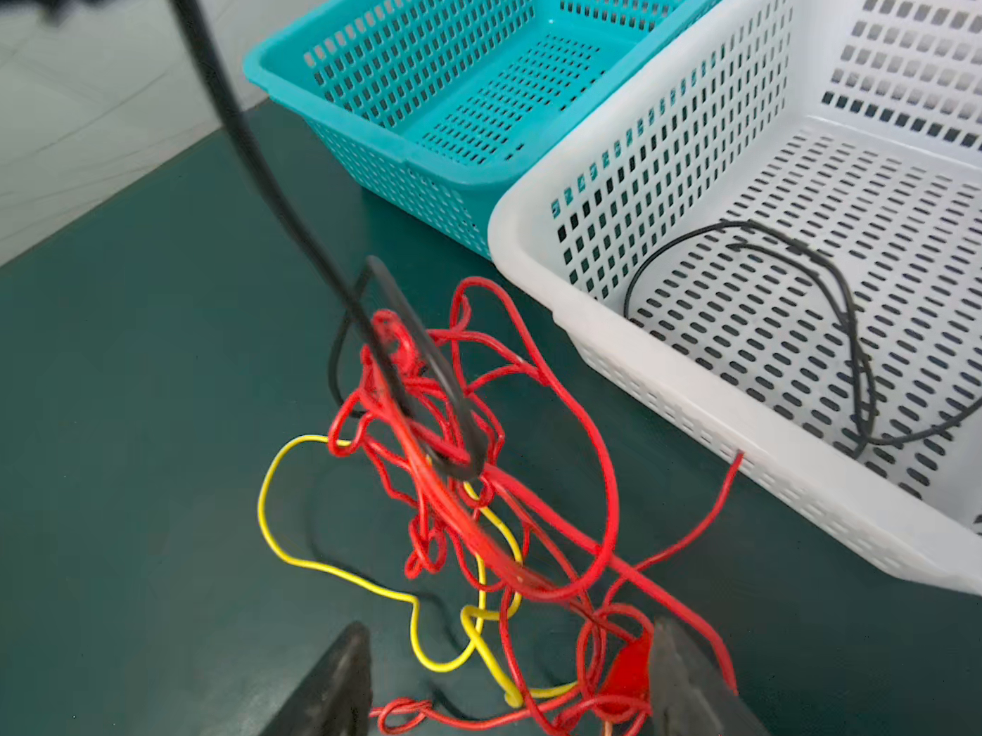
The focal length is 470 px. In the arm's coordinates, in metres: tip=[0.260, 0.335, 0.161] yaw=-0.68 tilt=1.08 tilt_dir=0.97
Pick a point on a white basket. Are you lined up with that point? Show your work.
White basket: pixel (919, 118)
Spot straight below the gripper: (548, 691)
Error right in the picture ≈ 0.278 m
Error up in the picture ≈ 0.311 m
Picture right, in the arm's axes = (cos(yaw), sin(yaw)) = (cos(-0.68), sin(-0.68)) = (0.778, -0.629)
Picture up, in the arm's axes = (-sin(yaw), cos(yaw)) = (0.629, 0.778)
Move = error right × picture right + error up × picture up = 0.278 × (0.778, -0.629) + 0.311 × (0.629, 0.778) = (0.412, 0.067) m
New position = tip + move = (0.260, 0.335) + (0.412, 0.067) = (0.672, 0.402) m
Length of the move = √(0.412² + 0.067²) = 0.417 m
Lined up (within 0.02 m)? 0.417 ≥ 0.02, so no
